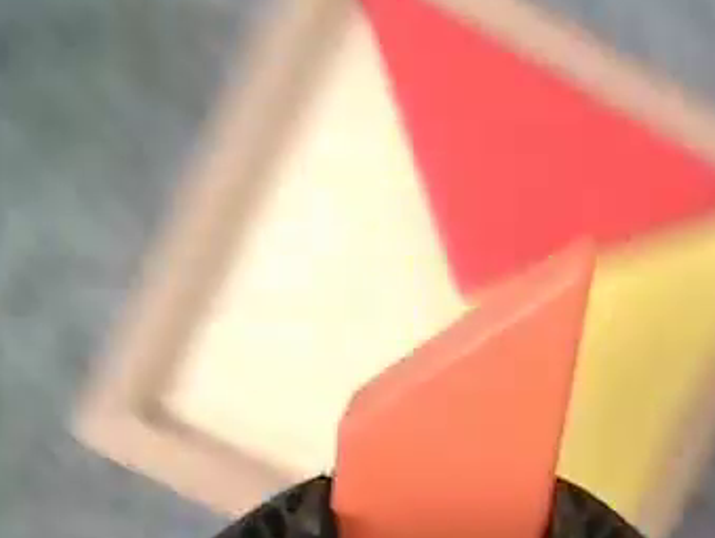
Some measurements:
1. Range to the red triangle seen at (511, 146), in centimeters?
Roughly 19.9 centimeters.
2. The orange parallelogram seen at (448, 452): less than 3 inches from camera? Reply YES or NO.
NO.
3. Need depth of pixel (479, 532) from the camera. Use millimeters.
About 120 millimeters.
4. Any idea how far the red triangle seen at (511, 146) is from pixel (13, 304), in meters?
Best guess: 0.110 meters.
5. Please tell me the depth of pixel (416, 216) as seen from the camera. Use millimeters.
Depth: 206 millimeters.
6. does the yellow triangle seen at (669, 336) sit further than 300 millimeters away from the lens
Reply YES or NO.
NO.
